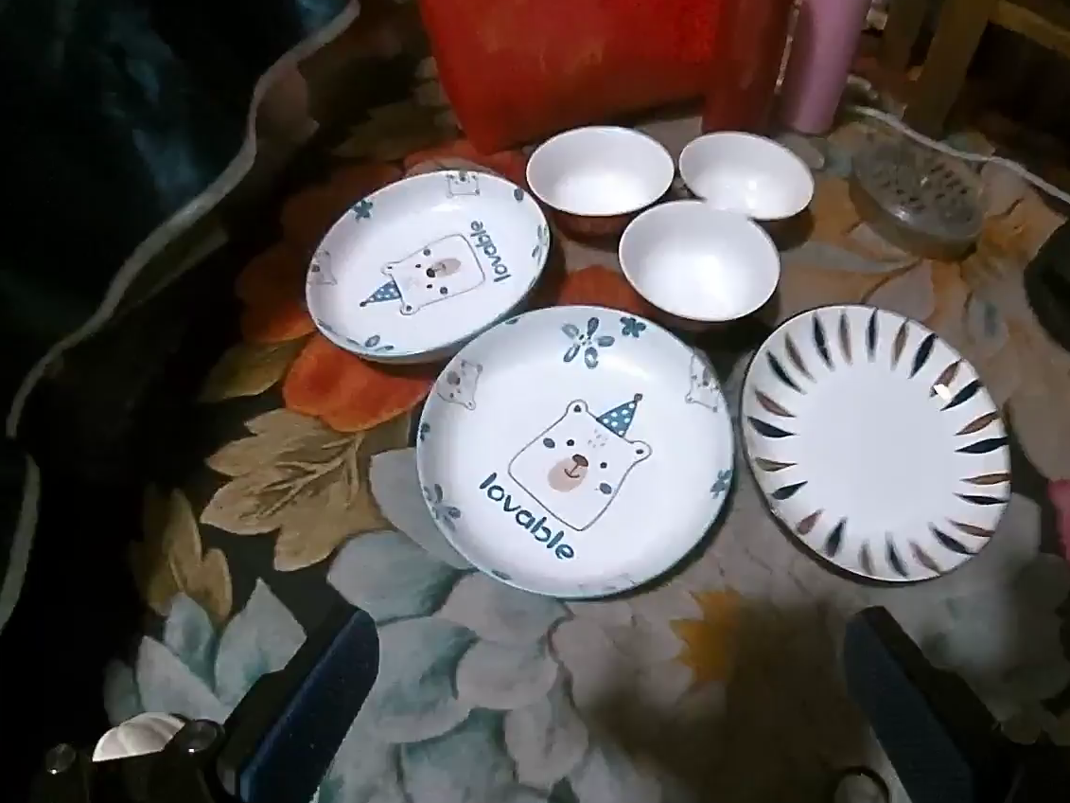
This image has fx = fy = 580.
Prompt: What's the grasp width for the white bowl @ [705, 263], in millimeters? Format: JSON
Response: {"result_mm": 112}

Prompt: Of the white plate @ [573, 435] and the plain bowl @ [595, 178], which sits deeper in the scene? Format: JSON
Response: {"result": "plain bowl"}

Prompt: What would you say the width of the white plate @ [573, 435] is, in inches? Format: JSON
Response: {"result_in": 7.3}

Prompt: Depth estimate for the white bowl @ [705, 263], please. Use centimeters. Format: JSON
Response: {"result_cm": 41.0}

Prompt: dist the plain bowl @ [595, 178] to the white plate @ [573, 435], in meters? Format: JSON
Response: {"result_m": 0.231}

